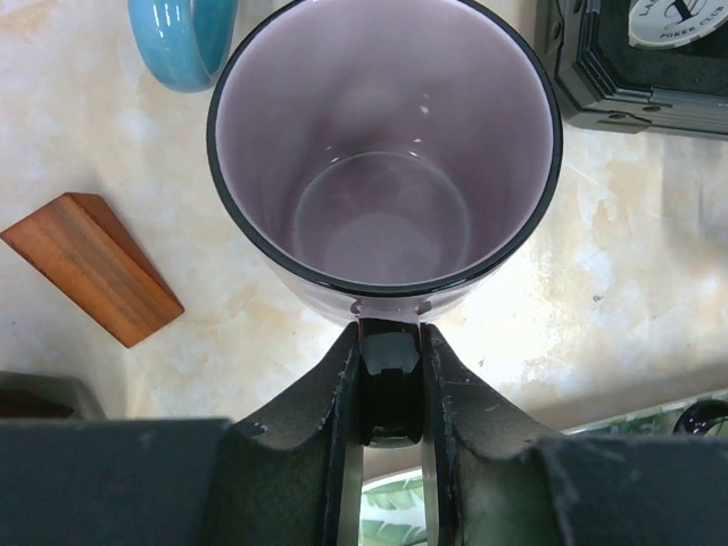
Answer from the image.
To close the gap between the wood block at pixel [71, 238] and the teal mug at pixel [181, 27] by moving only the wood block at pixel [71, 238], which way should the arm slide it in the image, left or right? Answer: Right.
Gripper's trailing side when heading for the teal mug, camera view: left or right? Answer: Right.
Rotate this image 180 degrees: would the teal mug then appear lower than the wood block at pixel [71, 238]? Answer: Yes.
